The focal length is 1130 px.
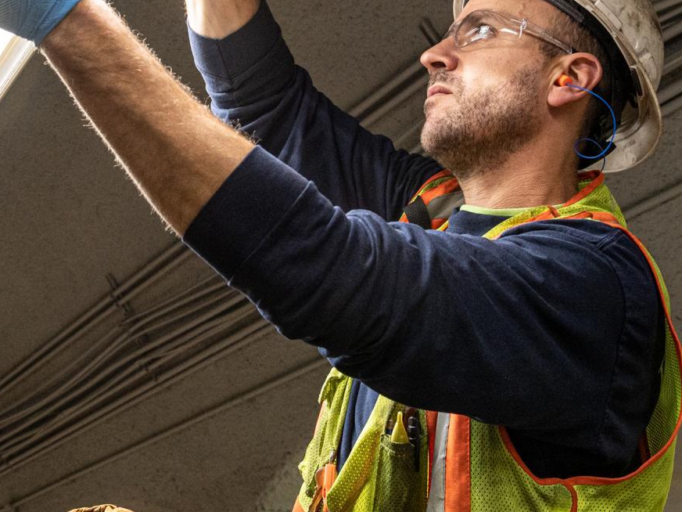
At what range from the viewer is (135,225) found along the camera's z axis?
4.19 metres

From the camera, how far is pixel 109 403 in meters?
4.99

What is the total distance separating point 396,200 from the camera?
7.31ft

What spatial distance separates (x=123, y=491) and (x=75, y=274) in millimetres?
1588

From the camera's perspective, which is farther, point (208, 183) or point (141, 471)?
point (141, 471)

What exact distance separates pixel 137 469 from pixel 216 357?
1.52m

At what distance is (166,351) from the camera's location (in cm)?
444

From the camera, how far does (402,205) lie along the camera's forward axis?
223 centimetres

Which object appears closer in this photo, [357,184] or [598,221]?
[598,221]

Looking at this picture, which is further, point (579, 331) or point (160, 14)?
point (160, 14)

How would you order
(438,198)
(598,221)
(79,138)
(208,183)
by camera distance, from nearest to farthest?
(208,183) → (598,221) → (438,198) → (79,138)

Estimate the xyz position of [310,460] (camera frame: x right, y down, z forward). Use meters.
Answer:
(-0.05, 0.32, 1.79)

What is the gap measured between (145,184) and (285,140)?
956 millimetres

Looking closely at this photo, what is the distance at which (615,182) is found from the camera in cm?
314

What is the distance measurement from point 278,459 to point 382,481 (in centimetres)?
319

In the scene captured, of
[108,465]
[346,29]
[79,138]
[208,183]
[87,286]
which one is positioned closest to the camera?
[208,183]

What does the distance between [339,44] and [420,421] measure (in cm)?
183

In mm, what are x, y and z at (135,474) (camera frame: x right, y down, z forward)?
(-999, 1055, 5605)

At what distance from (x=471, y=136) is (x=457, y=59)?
6.6 inches

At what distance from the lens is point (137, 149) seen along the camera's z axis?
4.17 feet

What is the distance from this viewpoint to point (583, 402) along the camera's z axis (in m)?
1.43

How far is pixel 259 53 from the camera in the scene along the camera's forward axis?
216cm

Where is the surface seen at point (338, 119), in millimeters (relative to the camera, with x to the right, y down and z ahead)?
(-6, -277, 2274)
